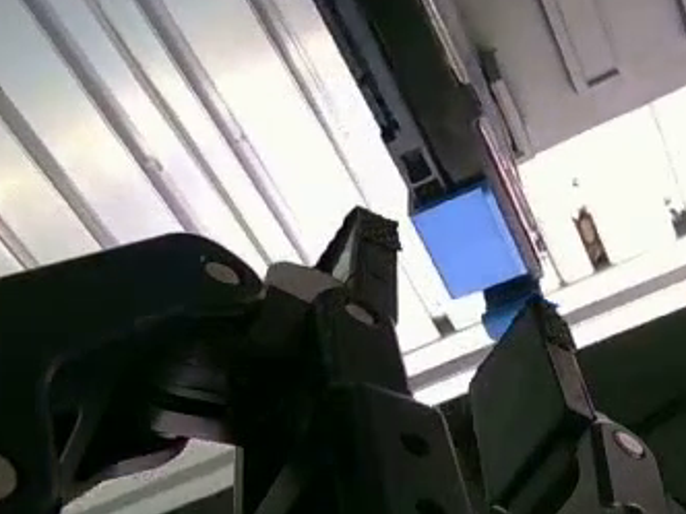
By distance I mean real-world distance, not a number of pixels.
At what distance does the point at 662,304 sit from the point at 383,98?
0.247 meters

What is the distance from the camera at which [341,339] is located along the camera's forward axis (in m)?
0.109

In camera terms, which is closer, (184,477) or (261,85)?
(261,85)

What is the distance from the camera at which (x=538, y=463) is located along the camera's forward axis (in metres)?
0.129

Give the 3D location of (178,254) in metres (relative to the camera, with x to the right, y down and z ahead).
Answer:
(-0.022, 0.000, 0.112)

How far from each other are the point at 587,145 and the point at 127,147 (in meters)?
0.199

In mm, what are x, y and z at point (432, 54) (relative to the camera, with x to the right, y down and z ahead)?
(20, -44, 184)

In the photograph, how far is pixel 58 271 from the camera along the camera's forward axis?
0.322 feet

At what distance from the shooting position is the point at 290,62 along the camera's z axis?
0.346m

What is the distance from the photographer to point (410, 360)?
1.341ft

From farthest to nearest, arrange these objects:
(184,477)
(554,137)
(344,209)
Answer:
(184,477) > (344,209) > (554,137)

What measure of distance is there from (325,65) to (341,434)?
0.272 meters

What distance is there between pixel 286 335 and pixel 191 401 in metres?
0.016

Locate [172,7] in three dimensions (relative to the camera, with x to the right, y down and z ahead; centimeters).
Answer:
(-6.7, -9.8, 33.8)

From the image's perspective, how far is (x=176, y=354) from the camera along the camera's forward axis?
106 mm

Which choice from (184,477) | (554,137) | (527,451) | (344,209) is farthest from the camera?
(184,477)

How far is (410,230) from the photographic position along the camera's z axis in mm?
376

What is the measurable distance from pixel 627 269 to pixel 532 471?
0.270 m

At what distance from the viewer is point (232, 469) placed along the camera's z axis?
17.54 inches

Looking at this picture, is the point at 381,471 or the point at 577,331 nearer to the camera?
the point at 381,471

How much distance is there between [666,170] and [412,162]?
20.6 cm

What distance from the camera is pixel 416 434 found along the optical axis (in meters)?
0.092

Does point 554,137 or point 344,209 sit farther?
point 344,209
